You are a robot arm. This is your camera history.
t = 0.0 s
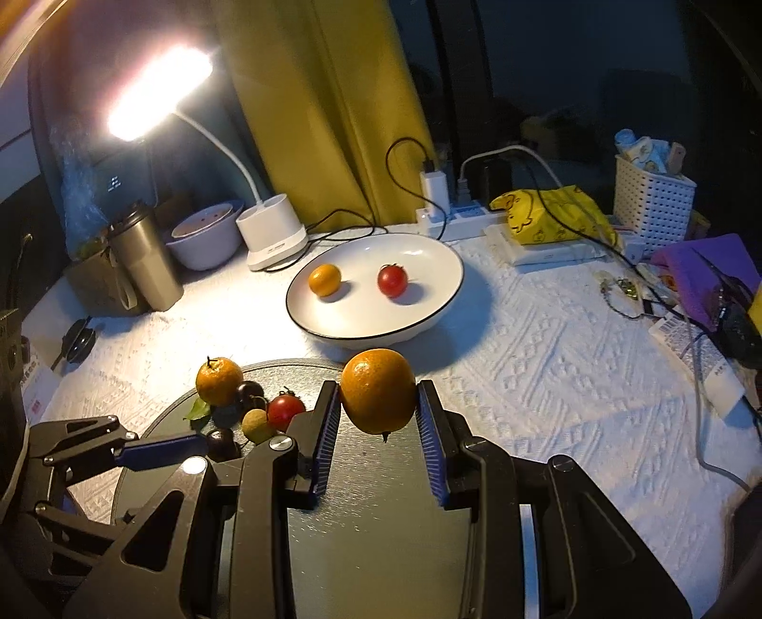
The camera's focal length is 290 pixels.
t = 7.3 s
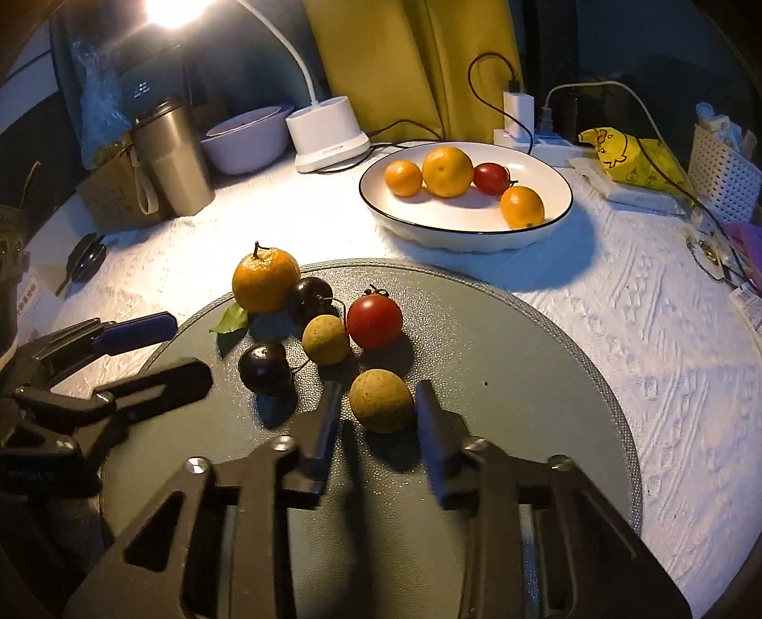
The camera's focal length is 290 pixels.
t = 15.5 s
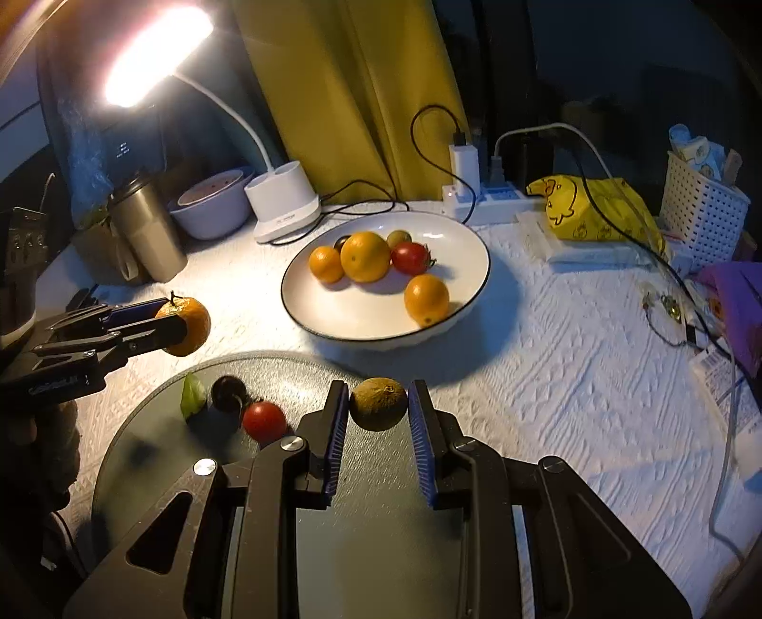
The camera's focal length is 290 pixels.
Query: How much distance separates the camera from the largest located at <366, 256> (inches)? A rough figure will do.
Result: approximately 9 inches
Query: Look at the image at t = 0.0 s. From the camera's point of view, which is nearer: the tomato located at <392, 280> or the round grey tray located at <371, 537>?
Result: the round grey tray
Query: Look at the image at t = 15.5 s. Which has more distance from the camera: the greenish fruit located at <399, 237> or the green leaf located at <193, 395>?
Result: the greenish fruit
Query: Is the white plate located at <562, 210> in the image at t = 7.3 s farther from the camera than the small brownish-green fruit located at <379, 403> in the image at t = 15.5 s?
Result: yes
